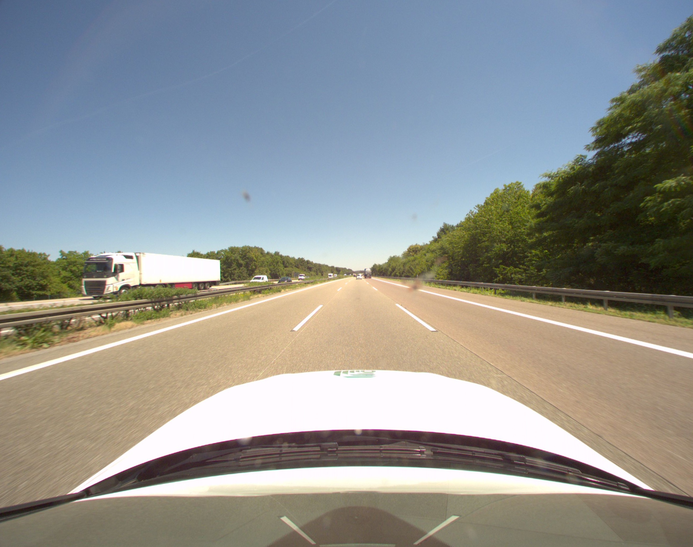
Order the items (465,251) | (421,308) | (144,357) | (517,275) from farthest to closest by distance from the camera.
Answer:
1. (465,251)
2. (517,275)
3. (421,308)
4. (144,357)

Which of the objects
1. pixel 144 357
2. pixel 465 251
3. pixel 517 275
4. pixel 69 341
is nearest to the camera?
pixel 144 357

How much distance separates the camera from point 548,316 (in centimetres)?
864

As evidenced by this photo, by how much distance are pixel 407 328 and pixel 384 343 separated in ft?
5.50

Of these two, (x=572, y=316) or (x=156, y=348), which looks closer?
(x=156, y=348)

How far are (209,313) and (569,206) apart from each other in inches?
783

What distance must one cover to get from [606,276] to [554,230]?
3656 millimetres

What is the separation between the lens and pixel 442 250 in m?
47.8

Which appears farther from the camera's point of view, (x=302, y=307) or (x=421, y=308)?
(x=302, y=307)

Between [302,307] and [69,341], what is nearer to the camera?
[69,341]

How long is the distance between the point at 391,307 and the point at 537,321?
5.37m

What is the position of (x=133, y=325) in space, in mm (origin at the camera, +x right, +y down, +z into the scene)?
(-6990, 1700, 8329)

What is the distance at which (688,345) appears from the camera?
202 inches

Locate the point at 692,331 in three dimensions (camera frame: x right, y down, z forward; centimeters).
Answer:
(823, 142, 625)

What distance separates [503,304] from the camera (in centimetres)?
1194

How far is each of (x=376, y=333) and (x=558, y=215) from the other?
18.9m

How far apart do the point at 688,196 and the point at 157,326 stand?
19.6 metres

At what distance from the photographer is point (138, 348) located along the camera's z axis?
5532mm

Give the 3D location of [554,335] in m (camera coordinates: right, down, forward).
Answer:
(4.75, 1.46, 6.07)

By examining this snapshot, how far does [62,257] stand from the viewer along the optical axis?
58495 mm

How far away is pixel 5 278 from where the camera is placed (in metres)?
43.0

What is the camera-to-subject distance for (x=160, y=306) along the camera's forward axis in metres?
11.1

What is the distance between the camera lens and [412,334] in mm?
6443
